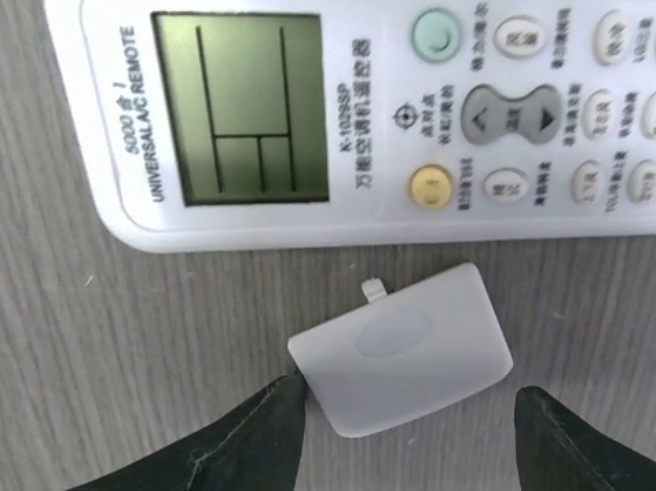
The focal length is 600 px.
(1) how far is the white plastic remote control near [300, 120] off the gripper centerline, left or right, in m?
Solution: Left: 0.017 m
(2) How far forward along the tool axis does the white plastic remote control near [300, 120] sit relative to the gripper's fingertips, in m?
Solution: 0.008 m
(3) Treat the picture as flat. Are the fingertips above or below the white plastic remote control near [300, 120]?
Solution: Below
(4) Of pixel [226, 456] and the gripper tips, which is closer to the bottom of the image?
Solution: Pixel [226, 456]
